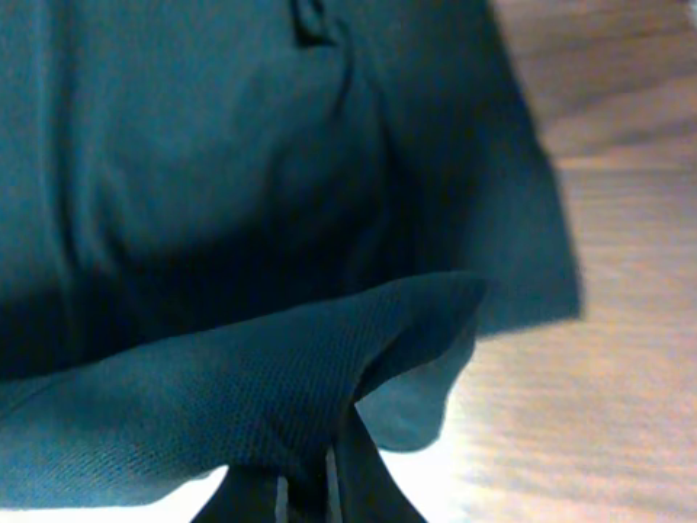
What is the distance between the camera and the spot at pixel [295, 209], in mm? Roughly 245 mm.
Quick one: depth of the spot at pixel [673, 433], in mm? 239 mm or so.
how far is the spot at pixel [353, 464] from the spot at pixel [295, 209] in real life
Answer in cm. Best guess: 18.7 cm.
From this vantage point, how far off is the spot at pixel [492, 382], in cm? Its depth is about 24.6 cm.
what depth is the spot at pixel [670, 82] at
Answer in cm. 22.9 cm from the camera.
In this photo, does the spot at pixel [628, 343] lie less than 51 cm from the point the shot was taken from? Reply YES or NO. YES
